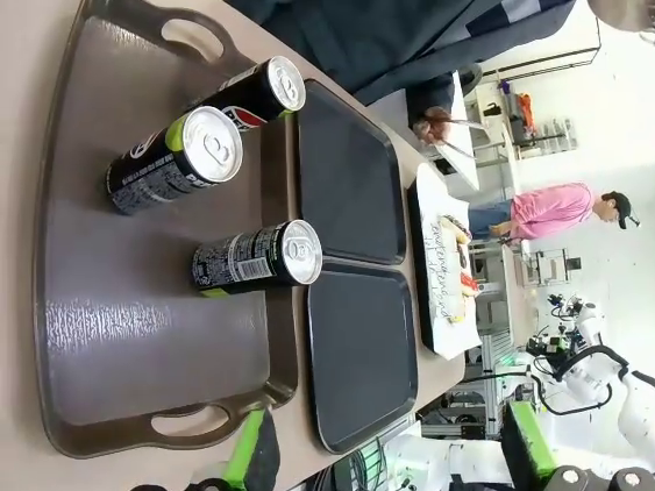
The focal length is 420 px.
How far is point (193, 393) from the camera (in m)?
0.352
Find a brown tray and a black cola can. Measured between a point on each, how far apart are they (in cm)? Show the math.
Brown tray: at (135, 349), depth: about 30.3 cm
Black cola can: at (277, 256), depth: about 30.6 cm
Offset in the image plane: about 14.3 cm
Depth offset = 30.6 - 30.3 = 0.3 cm
Distance = sqrt(offset in the image plane^2 + depth offset^2) = sqrt(14.3^2 + 0.3^2) = 14.3 cm
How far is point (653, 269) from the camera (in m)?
3.631
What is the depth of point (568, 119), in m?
3.954
